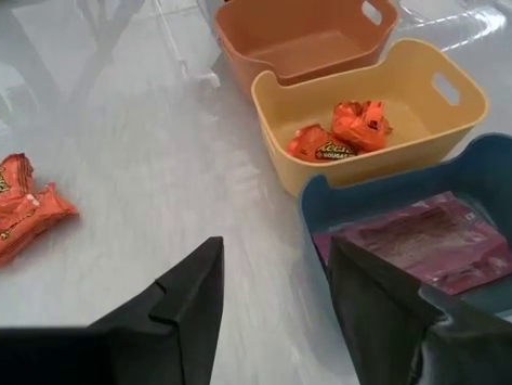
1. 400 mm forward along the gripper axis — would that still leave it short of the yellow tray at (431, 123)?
No.
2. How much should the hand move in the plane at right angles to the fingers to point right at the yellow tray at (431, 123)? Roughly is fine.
Right 140 mm, up 9 mm.
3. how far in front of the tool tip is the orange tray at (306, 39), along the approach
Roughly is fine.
322 mm.
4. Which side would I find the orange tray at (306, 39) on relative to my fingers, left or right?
Right.
